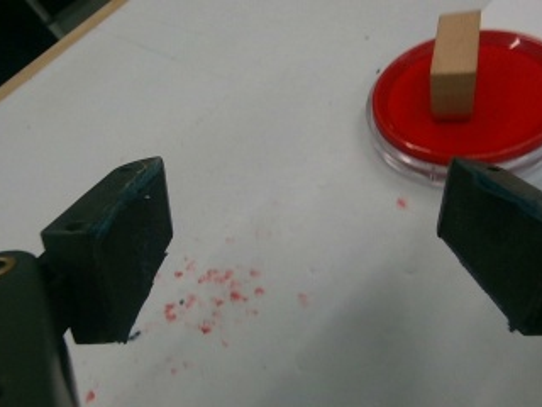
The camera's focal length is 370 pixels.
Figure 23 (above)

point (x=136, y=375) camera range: 14.5 centimetres
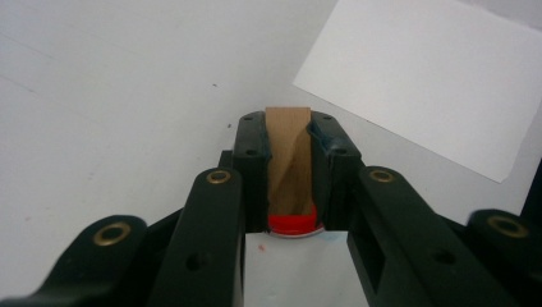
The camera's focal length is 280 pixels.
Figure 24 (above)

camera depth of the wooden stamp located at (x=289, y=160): 10.2 centimetres
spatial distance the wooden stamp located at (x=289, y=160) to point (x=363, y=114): 10.3 centimetres
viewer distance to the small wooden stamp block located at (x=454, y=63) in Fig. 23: 12.5 centimetres
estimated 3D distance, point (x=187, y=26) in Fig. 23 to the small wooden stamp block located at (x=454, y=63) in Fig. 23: 23.8 centimetres
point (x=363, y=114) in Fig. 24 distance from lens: 18.5 centimetres
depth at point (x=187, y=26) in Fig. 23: 29.9 centimetres
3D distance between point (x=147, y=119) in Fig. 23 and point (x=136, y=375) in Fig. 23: 15.9 centimetres
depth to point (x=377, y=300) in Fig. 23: 12.8 centimetres
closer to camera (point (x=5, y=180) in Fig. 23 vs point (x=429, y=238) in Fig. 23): Point (x=429, y=238) in Fig. 23
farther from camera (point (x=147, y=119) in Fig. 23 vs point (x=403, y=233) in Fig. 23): Point (x=147, y=119) in Fig. 23
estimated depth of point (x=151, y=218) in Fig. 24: 18.7 centimetres
